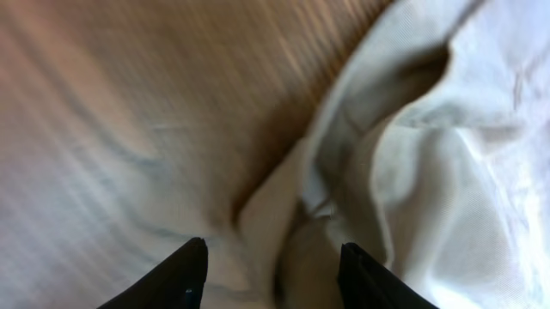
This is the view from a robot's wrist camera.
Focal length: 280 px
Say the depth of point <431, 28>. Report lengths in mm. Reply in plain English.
107 mm.
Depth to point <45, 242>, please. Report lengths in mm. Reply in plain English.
It's about 109 mm away.
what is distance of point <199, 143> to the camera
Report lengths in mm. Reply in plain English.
About 108 mm.
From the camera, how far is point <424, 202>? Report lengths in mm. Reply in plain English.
It's about 118 mm away.
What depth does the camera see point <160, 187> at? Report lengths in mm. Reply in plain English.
The camera is 110 mm from point <160, 187>.
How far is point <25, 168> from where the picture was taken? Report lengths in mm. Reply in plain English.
103 mm, roughly.
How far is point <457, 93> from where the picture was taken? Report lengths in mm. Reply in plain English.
Roughly 109 mm from the viewpoint.
